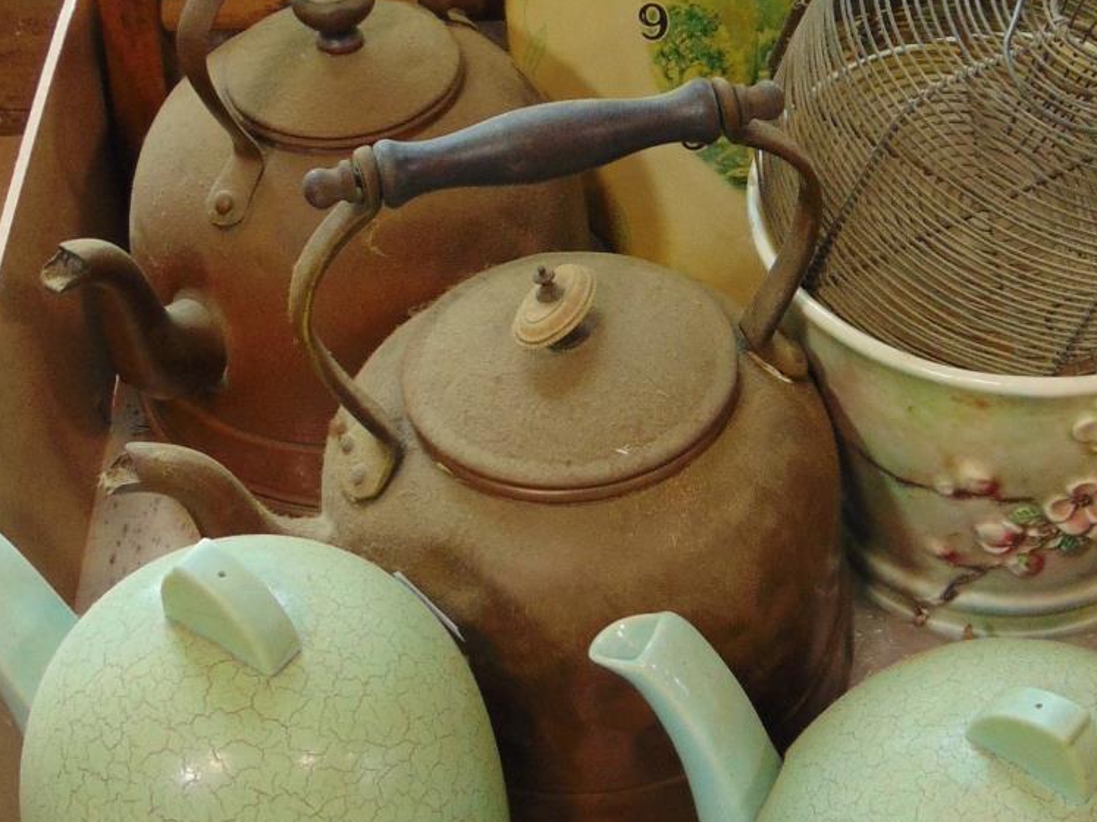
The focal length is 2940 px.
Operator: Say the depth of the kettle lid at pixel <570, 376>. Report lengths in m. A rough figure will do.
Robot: The depth is 1.02 metres.
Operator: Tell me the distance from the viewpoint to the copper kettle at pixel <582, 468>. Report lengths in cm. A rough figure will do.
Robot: The camera is 100 centimetres from the copper kettle at pixel <582, 468>.
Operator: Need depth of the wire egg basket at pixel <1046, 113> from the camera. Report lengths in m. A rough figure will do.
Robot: The wire egg basket at pixel <1046, 113> sits about 1.06 metres away.
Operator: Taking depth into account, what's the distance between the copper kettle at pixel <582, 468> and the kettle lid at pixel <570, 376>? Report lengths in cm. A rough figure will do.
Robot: Best guess: 3 centimetres.
